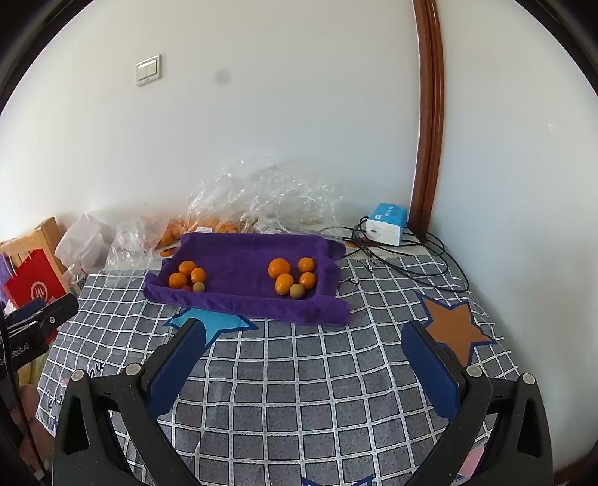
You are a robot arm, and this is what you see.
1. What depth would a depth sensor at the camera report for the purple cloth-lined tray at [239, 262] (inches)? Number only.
19.6
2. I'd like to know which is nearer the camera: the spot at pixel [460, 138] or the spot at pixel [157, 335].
spot at pixel [157, 335]
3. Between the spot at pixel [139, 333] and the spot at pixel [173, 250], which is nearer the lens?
spot at pixel [139, 333]
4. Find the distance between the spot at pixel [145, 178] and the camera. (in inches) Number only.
22.4
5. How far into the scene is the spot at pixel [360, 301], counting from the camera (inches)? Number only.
15.2
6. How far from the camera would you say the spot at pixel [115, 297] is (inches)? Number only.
15.4
